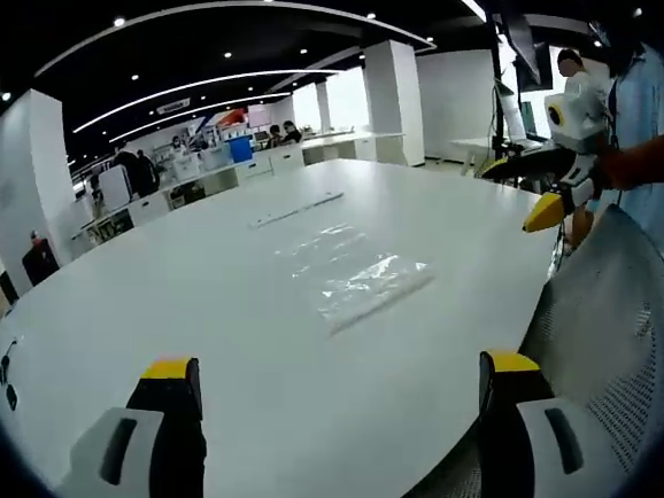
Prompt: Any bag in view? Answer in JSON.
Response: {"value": true}

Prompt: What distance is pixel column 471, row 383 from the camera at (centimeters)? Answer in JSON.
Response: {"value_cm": 17.4}

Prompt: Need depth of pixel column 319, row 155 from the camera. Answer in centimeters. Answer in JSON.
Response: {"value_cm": 325.7}

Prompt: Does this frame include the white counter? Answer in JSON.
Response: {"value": true}

